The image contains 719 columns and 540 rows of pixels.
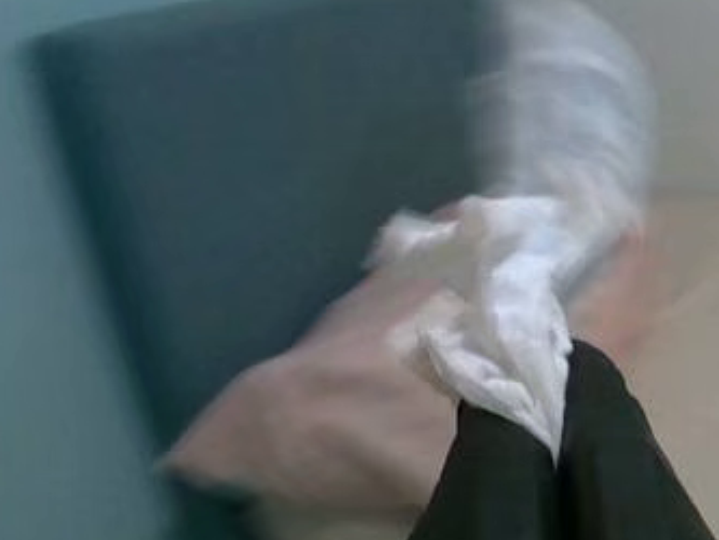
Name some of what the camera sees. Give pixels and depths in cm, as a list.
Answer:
- crumpled white tissue (499,303): 9.2 cm

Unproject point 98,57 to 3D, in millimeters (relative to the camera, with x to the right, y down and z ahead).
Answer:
(-238, -196, 848)

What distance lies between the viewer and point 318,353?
0.926 meters

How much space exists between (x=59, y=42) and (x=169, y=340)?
303 millimetres

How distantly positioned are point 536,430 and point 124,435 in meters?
0.966

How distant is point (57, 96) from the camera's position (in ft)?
2.871

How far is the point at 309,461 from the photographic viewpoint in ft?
2.898

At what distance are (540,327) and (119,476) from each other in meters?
0.974

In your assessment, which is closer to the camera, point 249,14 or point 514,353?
point 514,353

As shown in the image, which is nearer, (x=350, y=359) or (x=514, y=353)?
(x=514, y=353)

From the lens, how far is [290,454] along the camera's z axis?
89.2 cm

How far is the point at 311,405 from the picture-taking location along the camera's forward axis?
0.887 meters

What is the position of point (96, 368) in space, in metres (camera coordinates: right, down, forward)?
(-0.270, 0.102, 0.954)

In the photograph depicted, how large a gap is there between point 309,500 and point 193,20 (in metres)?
0.494

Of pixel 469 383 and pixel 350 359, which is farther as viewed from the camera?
pixel 350 359

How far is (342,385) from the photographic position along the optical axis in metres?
0.881

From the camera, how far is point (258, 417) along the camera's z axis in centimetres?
90.5

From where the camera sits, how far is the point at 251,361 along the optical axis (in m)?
1.004
